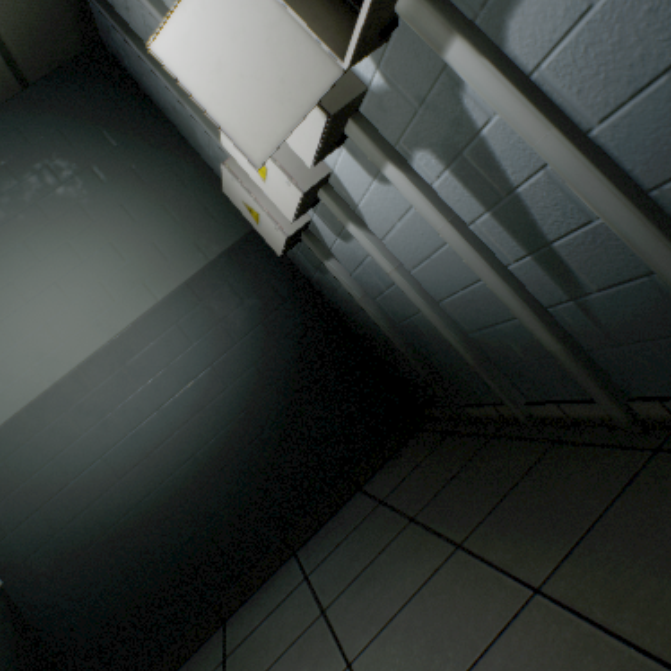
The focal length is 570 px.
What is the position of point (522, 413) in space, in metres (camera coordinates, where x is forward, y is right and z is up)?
(2.38, 0.71, -0.28)

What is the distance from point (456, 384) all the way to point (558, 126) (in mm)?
1815

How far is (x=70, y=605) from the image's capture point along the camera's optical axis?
318cm

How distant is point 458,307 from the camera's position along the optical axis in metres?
2.25

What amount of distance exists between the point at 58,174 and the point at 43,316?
3.00 feet

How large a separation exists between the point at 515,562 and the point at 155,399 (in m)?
2.26

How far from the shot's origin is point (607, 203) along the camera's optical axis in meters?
1.23

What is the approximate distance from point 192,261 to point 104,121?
44.4 inches

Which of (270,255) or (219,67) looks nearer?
(219,67)

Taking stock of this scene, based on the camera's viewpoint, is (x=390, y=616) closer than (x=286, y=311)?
Yes

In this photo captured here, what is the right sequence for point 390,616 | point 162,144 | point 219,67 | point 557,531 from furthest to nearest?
point 162,144 > point 390,616 > point 557,531 > point 219,67

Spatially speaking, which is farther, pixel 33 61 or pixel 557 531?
pixel 33 61

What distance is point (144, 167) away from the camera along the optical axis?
3523mm

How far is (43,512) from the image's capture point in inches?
126

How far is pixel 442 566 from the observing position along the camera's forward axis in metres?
2.04

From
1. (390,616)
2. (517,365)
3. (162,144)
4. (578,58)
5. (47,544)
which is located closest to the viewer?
(578,58)

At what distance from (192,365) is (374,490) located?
1.25 meters

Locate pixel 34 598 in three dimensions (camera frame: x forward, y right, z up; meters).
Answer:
(3.15, -1.60, -1.36)

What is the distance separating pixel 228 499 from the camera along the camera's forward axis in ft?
11.1

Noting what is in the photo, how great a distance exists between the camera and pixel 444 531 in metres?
2.24

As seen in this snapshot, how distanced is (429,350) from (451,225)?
1.13 metres

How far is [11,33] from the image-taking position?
2951 mm

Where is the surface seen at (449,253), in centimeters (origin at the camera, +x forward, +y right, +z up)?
(199, 38, 29)
